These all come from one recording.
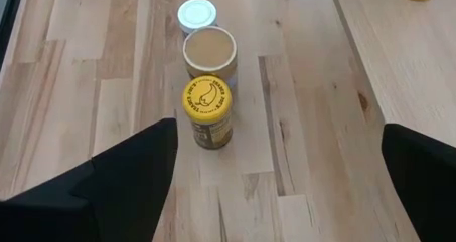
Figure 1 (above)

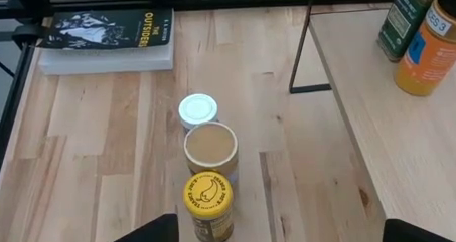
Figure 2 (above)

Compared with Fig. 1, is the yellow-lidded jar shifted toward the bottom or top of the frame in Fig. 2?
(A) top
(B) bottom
B
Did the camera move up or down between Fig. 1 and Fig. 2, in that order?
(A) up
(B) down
A
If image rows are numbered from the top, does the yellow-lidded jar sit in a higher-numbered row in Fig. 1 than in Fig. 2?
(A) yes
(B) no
B
